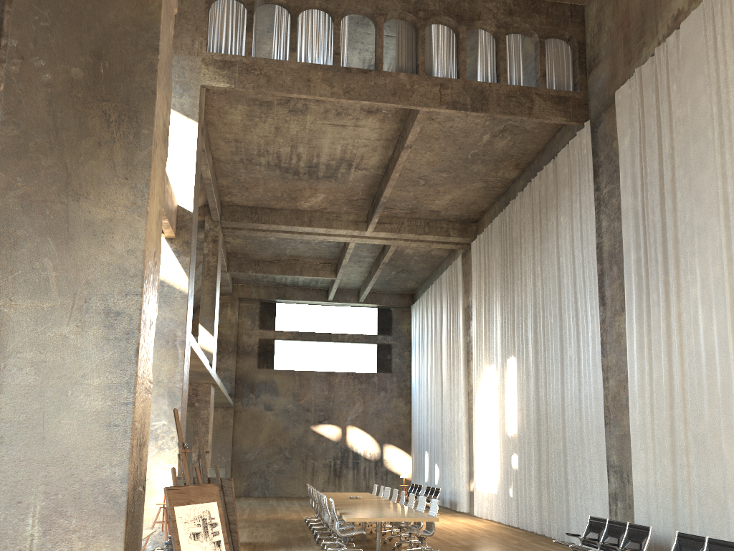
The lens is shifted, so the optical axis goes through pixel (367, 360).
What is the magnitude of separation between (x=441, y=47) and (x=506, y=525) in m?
11.9

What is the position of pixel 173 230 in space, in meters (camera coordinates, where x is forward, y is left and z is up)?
(11.22, 3.45, 2.32)

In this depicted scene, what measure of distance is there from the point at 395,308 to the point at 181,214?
1852cm

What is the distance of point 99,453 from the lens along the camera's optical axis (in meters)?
4.39

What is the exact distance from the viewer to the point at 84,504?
432cm

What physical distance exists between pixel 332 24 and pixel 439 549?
35.8 feet

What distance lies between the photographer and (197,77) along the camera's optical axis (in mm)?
12109

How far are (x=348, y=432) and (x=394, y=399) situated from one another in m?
2.65

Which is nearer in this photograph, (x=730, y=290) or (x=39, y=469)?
(x=39, y=469)

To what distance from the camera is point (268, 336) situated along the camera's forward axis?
93.3ft

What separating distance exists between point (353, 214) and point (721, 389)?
13301 mm

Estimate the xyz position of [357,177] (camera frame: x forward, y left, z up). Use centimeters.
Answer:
(1730, 27, 503)

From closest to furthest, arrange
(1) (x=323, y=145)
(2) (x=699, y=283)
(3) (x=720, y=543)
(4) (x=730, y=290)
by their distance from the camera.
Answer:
(3) (x=720, y=543)
(4) (x=730, y=290)
(2) (x=699, y=283)
(1) (x=323, y=145)

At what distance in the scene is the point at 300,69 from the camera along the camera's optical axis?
12464 millimetres

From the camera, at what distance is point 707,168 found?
9.31m

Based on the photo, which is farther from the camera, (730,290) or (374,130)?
(374,130)

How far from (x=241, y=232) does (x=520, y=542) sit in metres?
12.6

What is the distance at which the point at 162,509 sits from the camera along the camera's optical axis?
10852mm

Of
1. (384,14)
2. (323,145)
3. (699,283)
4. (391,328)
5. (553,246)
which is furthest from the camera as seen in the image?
(391,328)

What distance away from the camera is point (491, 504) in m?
17.7

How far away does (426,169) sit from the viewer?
55.0ft

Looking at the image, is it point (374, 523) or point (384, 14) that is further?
point (374, 523)

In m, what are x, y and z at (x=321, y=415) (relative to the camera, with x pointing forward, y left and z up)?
(28.27, 2.04, -2.43)
